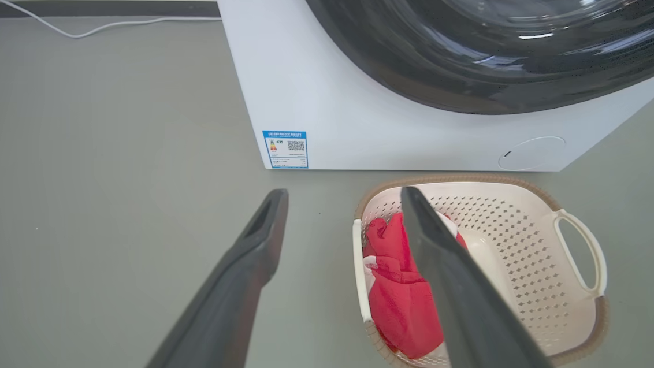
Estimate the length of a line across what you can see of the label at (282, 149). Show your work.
Physical span: about 6.5 cm
Edges: (267, 149), (307, 149)
Apparent span = 307 - 267 = 40 px
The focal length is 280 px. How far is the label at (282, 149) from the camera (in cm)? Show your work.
Distance = focal length * physical span / apparent span = 280 * 6.5 / 40 = 45.5 cm
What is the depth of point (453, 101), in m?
0.34
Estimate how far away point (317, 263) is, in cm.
45.5
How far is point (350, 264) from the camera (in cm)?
45.6
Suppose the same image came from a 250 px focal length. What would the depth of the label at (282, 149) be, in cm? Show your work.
Distance = focal length * physical span / apparent span = 250 * 6.5 / 40 = 40.6 cm
